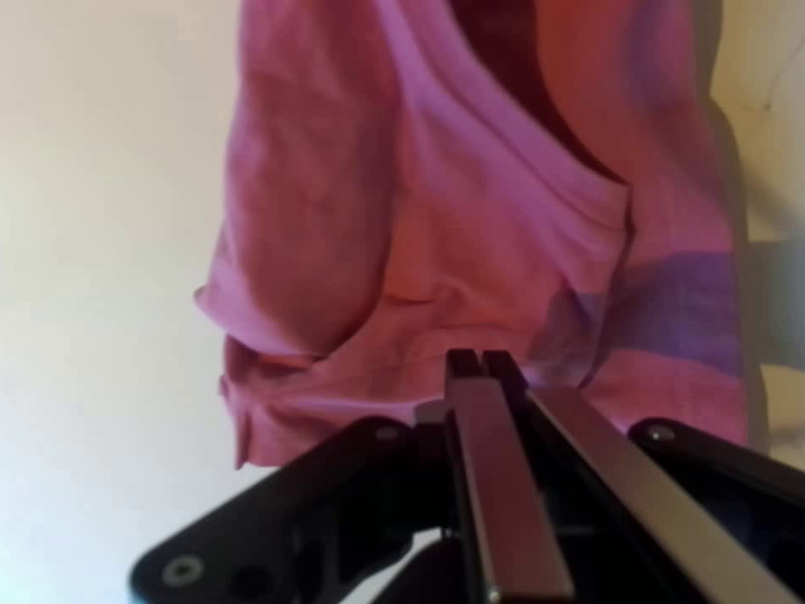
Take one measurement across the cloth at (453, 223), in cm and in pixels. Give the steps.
True size ≈ 15.7 cm
Opposite edges: (220, 235), (726, 210)
Apparent size = √((726 − 220)² + (235 − 210)²) = 507 px
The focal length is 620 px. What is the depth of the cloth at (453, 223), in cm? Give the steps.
Distance = focal length × true size / apparent size = 620 × 15.7 / 507 = 19.2 cm
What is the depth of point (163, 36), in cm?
24.9
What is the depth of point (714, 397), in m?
0.193
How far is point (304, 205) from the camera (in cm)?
20.5
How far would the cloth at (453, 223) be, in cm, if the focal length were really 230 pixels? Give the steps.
Distance = focal length × true size / apparent size = 230 × 15.7 / 507 = 7.1 cm
